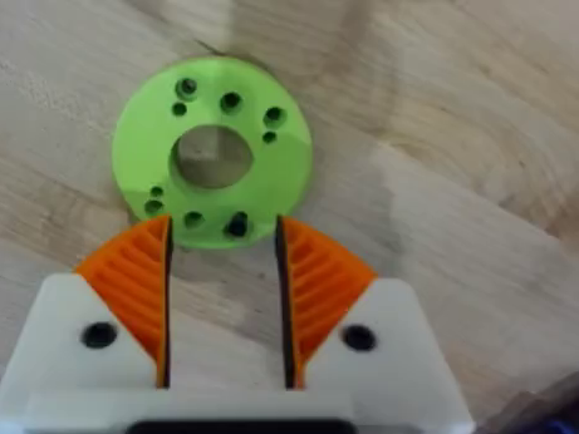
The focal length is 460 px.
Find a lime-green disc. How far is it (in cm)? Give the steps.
Position in the image: (210, 92)
Edges: (113, 153), (310, 153)
Size in pixels = 310 - 113 = 197 px
Real size ≈ 8.6 cm
Depth = focal length · real size / size in pixels = 460 · 8.6 / 197 = 20.1 cm
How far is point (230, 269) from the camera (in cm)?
25.2
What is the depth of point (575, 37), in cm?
19.7
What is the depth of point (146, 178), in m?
0.206
